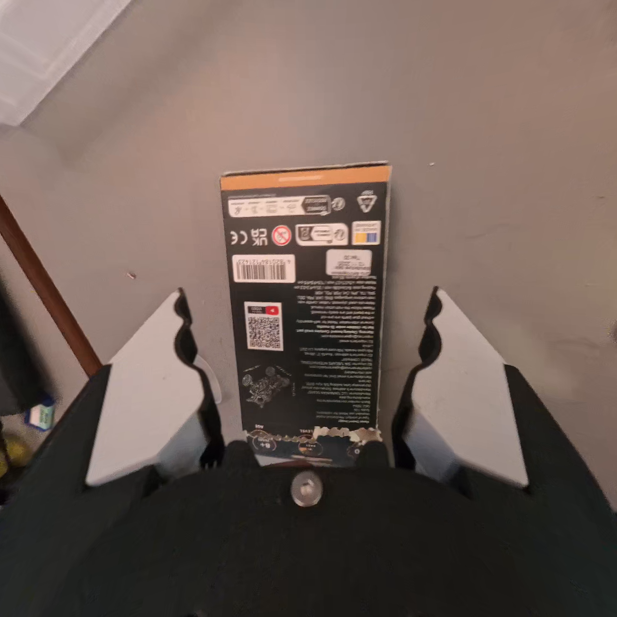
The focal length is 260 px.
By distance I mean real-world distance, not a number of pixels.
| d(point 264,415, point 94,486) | 13.1 cm |
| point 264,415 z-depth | 17.8 cm |
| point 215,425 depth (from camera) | 7.5 cm |
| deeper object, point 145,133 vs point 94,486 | point 145,133 |
